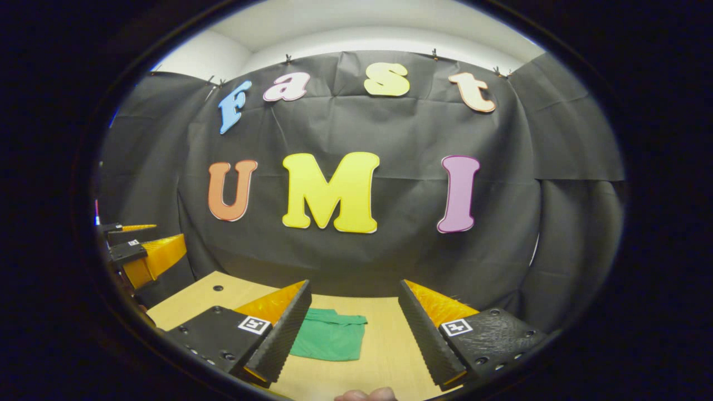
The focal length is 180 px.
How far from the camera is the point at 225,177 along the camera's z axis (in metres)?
0.62

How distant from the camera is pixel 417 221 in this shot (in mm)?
582

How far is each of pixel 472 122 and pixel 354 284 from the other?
0.90 m

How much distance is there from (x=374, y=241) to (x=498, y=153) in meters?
0.64

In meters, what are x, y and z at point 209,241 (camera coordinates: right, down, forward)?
(-0.718, 0.201, 0.621)

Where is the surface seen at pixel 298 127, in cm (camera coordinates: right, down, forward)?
(-23.3, -35.2, 61.7)

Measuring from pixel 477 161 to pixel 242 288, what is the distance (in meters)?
1.15

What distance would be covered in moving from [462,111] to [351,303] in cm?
102.7

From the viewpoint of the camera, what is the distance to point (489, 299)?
523 millimetres

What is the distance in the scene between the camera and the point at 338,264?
61.1 centimetres

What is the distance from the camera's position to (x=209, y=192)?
621 mm

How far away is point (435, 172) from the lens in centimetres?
57.2

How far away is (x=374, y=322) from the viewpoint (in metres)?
0.50

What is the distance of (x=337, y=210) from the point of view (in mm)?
606

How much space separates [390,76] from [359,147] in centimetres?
47.5

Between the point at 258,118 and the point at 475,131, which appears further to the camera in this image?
the point at 258,118

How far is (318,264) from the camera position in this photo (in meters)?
0.61

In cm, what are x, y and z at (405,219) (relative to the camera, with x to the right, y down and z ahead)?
(16.3, 5.2, 58.8)

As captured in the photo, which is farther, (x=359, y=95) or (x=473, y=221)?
(x=359, y=95)

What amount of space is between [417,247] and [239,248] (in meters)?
0.72
